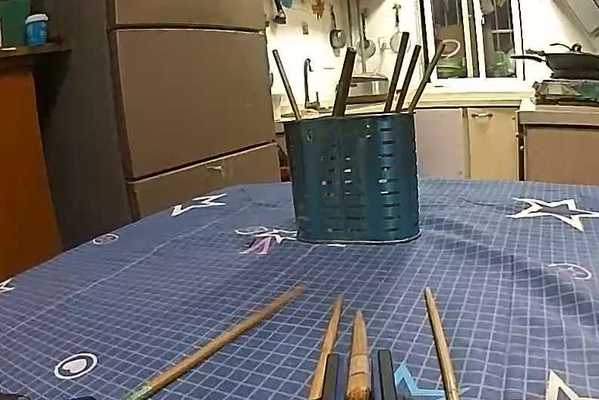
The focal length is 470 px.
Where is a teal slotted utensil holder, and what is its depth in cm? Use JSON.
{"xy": [352, 180], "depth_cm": 50.0}
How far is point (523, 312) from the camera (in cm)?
32.6
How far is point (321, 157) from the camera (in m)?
0.502
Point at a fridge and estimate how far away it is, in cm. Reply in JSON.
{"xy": [175, 28], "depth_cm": 98.8}
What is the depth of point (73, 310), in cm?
39.5
